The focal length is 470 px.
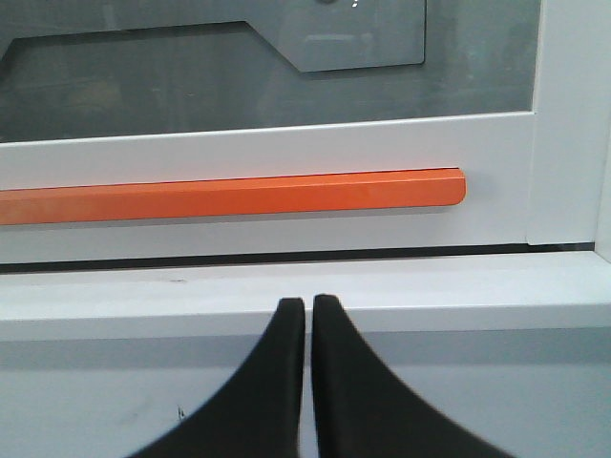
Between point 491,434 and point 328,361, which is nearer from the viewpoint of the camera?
point 328,361

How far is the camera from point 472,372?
362 millimetres

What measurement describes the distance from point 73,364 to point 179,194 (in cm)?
16.1

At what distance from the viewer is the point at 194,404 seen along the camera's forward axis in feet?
1.259

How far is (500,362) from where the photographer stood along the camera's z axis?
1.177 feet

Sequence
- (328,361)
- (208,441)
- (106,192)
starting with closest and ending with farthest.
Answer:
(208,441), (328,361), (106,192)

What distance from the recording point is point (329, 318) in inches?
3.95

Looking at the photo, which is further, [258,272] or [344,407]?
[258,272]

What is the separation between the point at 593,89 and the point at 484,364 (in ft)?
0.700

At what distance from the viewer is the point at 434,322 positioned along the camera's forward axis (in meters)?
0.341

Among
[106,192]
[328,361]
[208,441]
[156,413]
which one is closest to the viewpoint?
[208,441]

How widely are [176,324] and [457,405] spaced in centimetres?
22.5

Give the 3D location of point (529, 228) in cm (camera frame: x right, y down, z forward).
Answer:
(17.3, 1.3, 37.9)

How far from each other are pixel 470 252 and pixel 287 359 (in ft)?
1.122

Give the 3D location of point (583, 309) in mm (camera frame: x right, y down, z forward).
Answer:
(187, 67, 328)

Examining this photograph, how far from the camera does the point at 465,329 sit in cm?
34.3

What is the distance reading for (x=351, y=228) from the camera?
1.260 feet

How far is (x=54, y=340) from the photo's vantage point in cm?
35.6

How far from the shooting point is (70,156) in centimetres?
37.4

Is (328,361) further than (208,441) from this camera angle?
Yes

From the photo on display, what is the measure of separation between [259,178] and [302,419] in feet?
0.583

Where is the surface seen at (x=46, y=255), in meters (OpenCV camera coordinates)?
(-0.223, 0.037, 0.403)

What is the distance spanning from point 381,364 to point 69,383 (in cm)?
37.6
